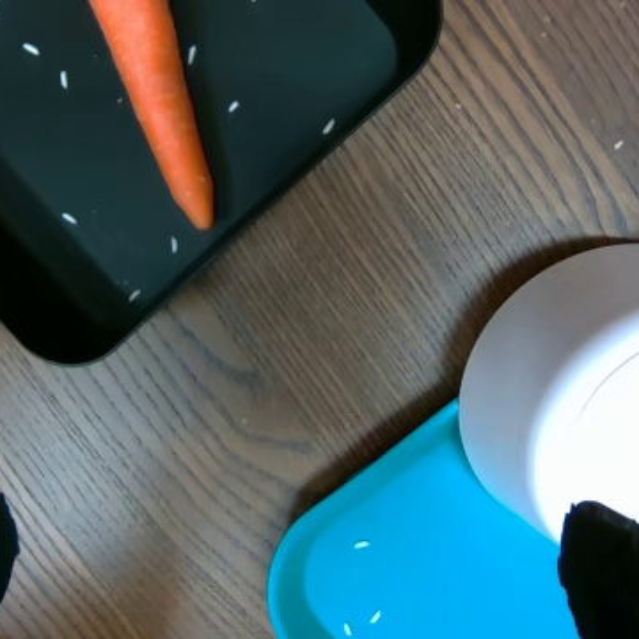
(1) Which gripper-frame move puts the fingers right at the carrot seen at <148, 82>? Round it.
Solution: Left by 2 in, up by 2 in, forward by 6 in
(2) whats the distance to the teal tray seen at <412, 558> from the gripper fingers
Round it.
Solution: ~7 in
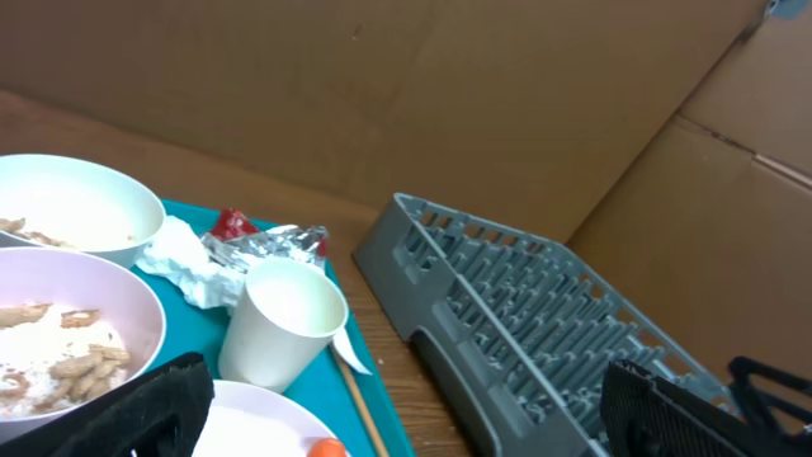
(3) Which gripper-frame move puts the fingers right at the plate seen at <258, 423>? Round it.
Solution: Left by 4 in, down by 7 in, forward by 5 in
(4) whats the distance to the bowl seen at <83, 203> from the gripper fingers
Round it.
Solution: ~15 in
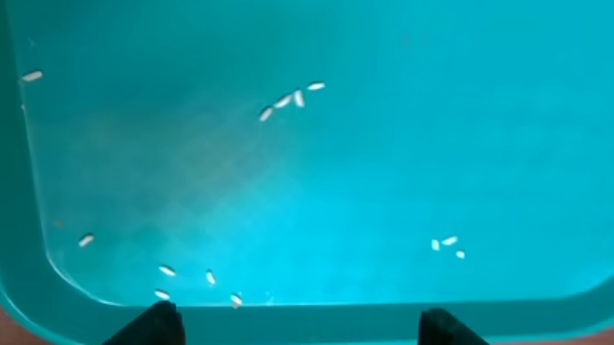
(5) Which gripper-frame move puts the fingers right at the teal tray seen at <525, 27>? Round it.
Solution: Right by 3 in, up by 2 in, forward by 4 in
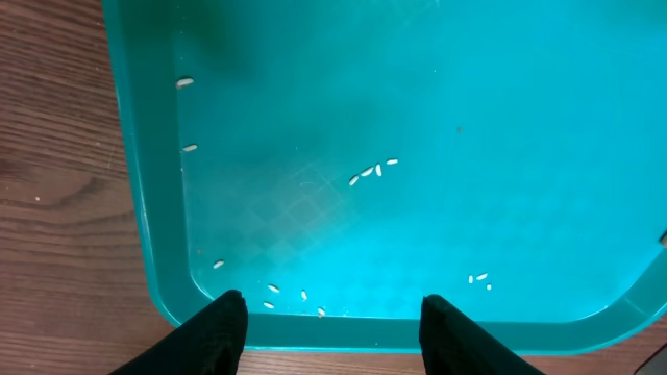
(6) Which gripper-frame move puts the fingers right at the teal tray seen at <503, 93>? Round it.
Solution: Right by 3 in, up by 2 in, forward by 3 in
